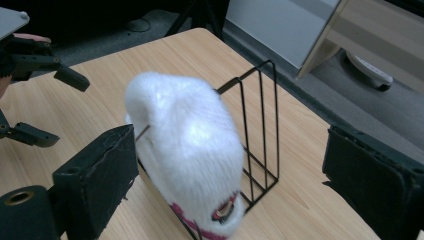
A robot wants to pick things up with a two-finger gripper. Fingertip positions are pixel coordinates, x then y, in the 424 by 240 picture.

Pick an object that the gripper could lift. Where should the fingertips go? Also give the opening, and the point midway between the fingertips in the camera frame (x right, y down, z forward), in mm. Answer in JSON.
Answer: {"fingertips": [[241, 97], [265, 88]], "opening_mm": 37, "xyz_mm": [50, -32, 260]}

